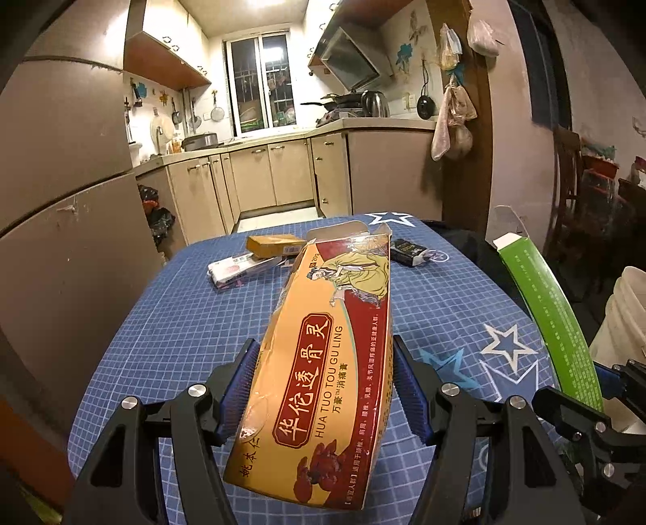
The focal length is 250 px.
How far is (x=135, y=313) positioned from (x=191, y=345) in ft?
0.571

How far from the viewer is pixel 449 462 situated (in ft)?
0.148

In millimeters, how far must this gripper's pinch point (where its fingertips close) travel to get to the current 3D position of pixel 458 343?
181

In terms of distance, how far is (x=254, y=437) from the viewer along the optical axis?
0.077 m

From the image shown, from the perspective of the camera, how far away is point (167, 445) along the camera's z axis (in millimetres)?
154

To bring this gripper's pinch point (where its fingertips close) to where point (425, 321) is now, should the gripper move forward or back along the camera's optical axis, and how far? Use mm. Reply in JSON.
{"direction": "forward", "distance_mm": 136}

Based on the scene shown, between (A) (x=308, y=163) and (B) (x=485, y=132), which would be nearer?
(B) (x=485, y=132)

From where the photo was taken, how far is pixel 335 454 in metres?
0.070

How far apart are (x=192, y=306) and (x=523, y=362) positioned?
44.0cm

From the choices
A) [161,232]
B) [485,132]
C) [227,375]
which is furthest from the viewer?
[161,232]

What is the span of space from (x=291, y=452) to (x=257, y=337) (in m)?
0.214

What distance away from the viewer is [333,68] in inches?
68.60

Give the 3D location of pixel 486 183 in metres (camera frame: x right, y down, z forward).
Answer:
(0.714, -0.392, 0.858)

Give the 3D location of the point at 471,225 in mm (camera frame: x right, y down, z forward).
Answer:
(712, -229, 1016)

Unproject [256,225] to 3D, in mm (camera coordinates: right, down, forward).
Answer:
(-633, -471, 2306)

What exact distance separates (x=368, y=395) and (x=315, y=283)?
65 millimetres

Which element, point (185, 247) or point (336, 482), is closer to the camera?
point (336, 482)

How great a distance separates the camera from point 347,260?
0.138 meters

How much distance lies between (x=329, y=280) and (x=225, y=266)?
12.49 inches

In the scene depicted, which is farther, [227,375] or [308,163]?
[308,163]

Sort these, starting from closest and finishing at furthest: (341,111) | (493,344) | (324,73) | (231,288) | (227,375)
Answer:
(227,375) → (493,344) → (231,288) → (341,111) → (324,73)

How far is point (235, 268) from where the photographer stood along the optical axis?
39.2 centimetres

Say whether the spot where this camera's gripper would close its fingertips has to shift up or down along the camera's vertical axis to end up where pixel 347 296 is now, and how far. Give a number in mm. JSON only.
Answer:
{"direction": "up", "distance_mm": 24}

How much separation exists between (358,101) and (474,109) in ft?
2.521

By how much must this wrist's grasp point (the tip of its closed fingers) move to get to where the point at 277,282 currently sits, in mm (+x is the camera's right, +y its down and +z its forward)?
(-67, -22, 240)

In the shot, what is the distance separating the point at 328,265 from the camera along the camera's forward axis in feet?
0.454

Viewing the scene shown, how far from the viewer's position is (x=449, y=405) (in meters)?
0.069
